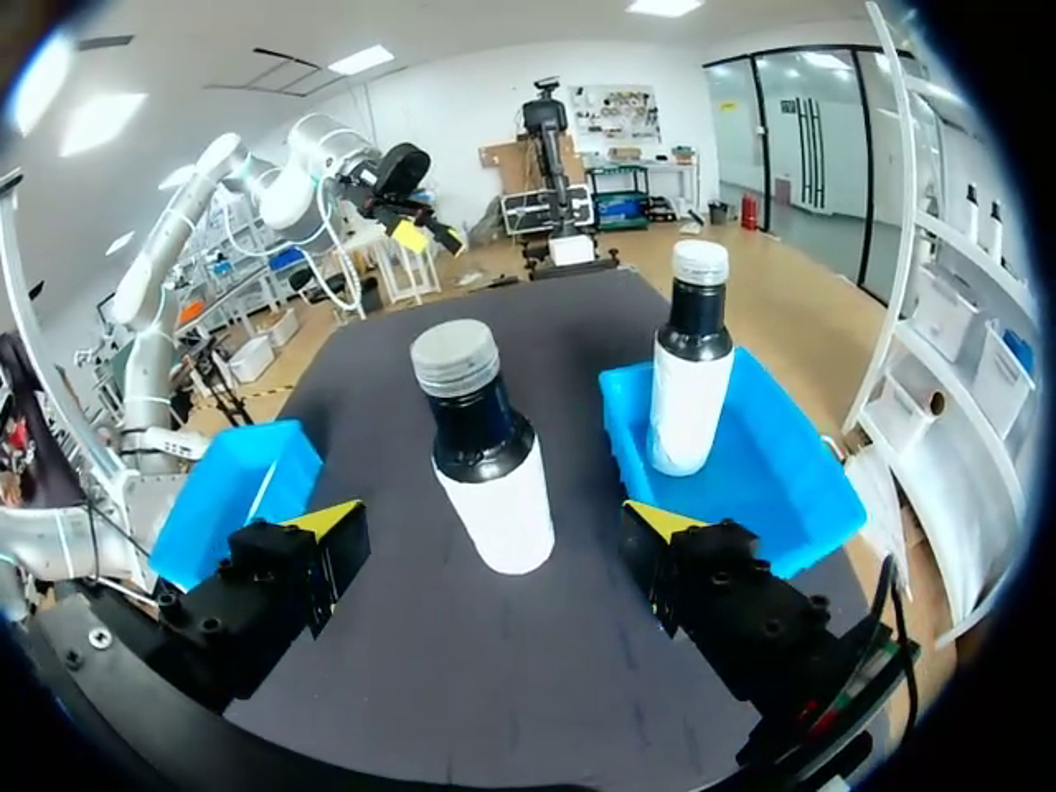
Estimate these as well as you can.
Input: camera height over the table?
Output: 27.1 cm
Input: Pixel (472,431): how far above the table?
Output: 15.5 cm
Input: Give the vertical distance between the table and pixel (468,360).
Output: 19.2 cm
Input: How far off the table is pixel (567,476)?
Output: 0.0 cm
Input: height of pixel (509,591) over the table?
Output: 0.0 cm
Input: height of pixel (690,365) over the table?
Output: 13.1 cm
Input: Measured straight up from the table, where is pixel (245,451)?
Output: 3.7 cm
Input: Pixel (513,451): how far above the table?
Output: 13.4 cm
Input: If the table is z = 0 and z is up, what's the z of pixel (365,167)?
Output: 30.8 cm
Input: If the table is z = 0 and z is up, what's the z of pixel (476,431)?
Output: 15.4 cm
